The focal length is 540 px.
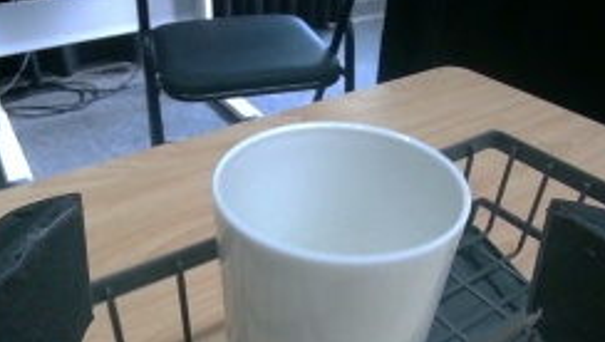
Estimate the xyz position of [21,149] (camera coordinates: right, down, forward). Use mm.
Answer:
(-851, -64, 1569)

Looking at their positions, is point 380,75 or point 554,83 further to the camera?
point 380,75

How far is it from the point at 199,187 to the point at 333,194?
0.236 m

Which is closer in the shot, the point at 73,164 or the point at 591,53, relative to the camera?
the point at 591,53

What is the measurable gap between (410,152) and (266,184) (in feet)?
0.164

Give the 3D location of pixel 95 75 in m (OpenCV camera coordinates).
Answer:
(-0.826, -0.379, 2.111)

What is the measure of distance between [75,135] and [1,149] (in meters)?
0.238

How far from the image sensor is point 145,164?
1.447ft

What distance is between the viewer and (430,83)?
1.942ft

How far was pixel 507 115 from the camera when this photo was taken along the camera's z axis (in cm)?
53.3

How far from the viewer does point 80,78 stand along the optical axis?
209.4 cm

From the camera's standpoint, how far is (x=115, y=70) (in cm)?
216.2

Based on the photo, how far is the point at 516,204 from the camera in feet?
1.349

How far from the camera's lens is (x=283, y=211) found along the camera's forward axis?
0.199m

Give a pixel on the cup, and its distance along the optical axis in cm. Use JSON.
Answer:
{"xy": [340, 283], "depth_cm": 13.0}

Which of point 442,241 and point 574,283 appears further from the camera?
point 442,241

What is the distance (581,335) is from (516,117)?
1.565 ft

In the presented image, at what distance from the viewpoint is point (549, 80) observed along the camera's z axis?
4.321 feet
